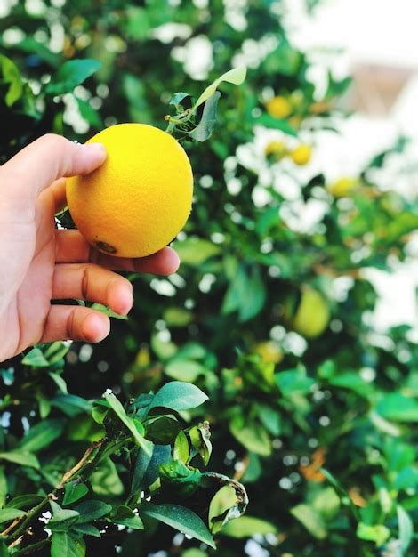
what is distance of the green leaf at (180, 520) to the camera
59.2cm
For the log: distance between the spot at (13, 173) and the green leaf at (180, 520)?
24.5cm
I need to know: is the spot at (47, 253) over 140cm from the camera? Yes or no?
no
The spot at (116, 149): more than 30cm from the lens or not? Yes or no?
yes
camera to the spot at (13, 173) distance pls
60.8cm
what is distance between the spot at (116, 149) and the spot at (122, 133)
1.4cm
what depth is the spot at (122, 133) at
64.6cm
